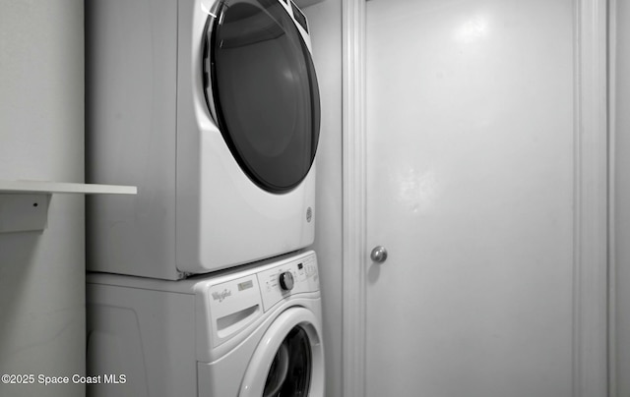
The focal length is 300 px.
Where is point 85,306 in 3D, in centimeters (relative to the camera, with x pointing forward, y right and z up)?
(77, -59, -28)

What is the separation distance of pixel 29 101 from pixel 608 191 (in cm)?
160

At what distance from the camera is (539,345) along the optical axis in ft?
3.53

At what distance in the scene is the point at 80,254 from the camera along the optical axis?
0.76 metres

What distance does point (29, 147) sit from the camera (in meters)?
0.66

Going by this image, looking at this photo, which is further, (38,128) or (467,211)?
(467,211)

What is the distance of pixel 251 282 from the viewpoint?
2.57 feet

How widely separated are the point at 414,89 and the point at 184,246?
1053mm

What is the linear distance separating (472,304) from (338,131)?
2.89 feet

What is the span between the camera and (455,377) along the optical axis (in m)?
1.19

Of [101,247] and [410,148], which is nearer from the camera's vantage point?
[101,247]

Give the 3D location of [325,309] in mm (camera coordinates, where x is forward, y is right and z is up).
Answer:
(1333, 46, -490)

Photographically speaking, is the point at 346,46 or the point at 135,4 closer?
the point at 135,4

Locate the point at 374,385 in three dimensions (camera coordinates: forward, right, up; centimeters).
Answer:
(130, 26, -81)

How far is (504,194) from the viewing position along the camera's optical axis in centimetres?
112

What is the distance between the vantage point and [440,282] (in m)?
1.21

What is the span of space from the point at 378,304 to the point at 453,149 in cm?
71

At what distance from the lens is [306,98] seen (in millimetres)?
1020

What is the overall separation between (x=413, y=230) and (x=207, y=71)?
3.16 ft

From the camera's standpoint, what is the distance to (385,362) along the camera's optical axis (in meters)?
1.29

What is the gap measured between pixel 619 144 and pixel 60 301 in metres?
1.64
